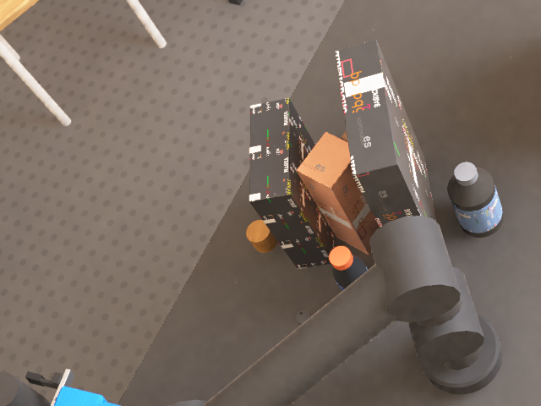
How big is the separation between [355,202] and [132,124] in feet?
5.666

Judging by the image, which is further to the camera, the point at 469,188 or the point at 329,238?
the point at 329,238

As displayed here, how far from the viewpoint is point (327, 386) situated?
4.759ft

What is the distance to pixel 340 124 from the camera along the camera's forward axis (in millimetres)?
1668

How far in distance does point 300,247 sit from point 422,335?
305 mm

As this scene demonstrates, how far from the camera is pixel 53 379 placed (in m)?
1.299

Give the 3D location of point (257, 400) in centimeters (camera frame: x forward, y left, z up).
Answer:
(118.3, 1.5, -22.7)

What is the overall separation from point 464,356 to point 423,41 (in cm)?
60.9

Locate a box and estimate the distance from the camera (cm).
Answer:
(338,192), 138.8 cm

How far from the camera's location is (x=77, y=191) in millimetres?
3004

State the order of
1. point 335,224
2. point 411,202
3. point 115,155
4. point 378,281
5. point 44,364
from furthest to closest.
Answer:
point 115,155
point 44,364
point 335,224
point 411,202
point 378,281

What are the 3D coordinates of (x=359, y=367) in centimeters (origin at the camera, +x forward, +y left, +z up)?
(144.8, -12.6, -23.2)

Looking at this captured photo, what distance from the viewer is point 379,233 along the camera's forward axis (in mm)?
1178

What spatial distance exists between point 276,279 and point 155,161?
4.771ft

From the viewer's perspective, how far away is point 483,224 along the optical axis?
145.1cm

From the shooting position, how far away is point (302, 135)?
4.887 feet

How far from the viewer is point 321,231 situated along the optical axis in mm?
1502

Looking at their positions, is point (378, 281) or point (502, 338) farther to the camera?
point (502, 338)
